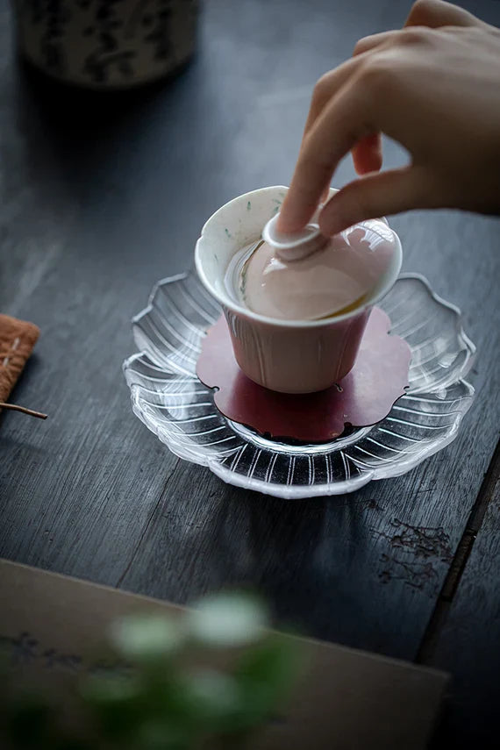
Tell me if the white ceramic cup at (x=274, y=337) is wider than 0.07m. Yes or no? Answer: Yes.
Would you mind estimating how wide the cup rim is, in m? Answer: 0.084m.
How long is it, the glass saucer, in m? Answer: 0.167m.
The ceramic gaiwan — how wide is it in reality, in m? Answer: 0.088m.
What depth would a depth sensor at the camera report for the gaiwan lid, in m? Answer: 0.566m.
How far does the cup rim lie from the point of view of this shot, in m? Answer: 0.563m.
How far are the ceramic gaiwan at (x=293, y=290) and the white ceramic cup at (x=274, y=337) from each other, in m? Answer: 0.023m.
